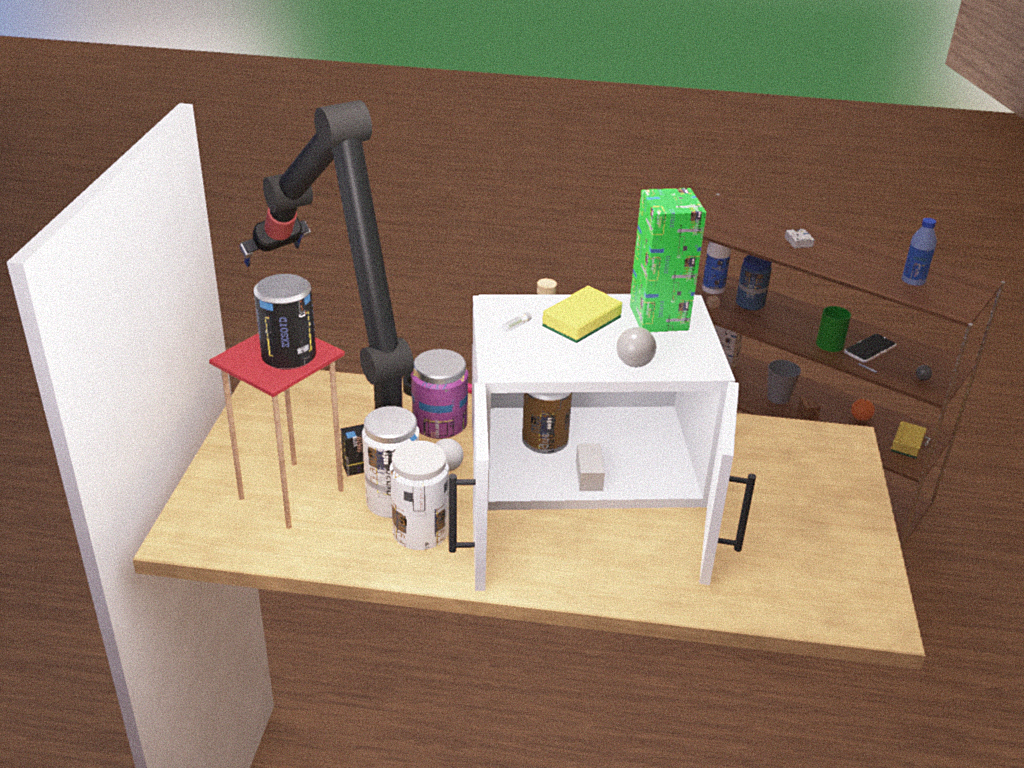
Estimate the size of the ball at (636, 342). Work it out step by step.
Physical span ≈ 5.5 cm
Endpoints: (636, 327), (636, 367)
Apparent span = 367 − 327 = 40 px
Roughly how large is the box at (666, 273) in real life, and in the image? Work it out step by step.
Physical span ≈ 20.6 cm
Endpoints: (660, 331), (675, 189)
Apparent span = √((675 − 660)² + (331 − 189)²) = 143 px
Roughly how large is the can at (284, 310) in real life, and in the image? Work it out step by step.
Physical span ≈ 12.7 cm
Endpoints: (281, 274), (289, 369)
Apparent span = √((289 − 281)² + (369 − 274)²) = 95 px
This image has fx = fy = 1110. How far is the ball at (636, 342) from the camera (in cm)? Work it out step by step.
Distance = focal length × physical span / apparent span = 1110 × 5.5 / 40 = 152.6 cm
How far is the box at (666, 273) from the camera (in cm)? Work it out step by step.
Distance = focal length × physical span / apparent span = 1110 × 20.6 / 143 = 159.9 cm
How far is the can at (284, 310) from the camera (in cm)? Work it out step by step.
Distance = focal length × physical span / apparent span = 1110 × 12.7 / 95 = 148.4 cm
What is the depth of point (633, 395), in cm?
182.5
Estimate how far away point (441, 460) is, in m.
1.507
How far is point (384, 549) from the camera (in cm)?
156.4
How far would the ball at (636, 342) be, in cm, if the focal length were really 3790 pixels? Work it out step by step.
Distance = focal length × physical span / apparent span = 3790 × 5.5 / 40 = 521.1 cm
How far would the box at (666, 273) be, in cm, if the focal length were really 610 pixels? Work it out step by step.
Distance = focal length × physical span / apparent span = 610 × 20.6 / 143 = 87.9 cm
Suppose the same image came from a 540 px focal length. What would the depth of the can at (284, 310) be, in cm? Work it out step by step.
Distance = focal length × physical span / apparent span = 540 × 12.7 / 95 = 72.2 cm
